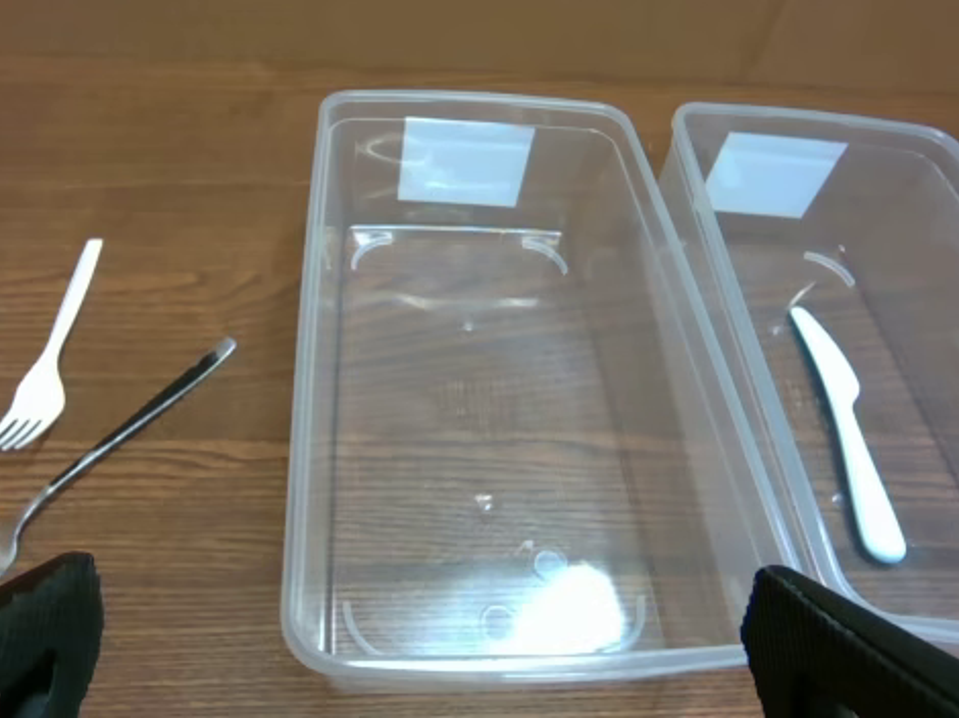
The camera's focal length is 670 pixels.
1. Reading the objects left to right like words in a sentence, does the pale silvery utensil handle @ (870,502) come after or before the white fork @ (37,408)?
after
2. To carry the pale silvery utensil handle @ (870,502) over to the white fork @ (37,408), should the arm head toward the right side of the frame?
no
